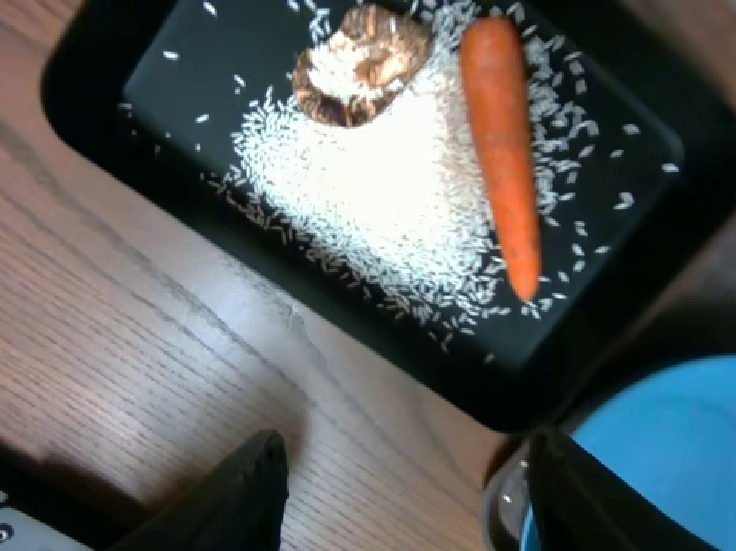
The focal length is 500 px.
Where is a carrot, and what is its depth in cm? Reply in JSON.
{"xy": [493, 74], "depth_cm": 21.9}
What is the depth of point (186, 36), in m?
0.232
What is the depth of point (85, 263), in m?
0.254
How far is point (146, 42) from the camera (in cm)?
23.0
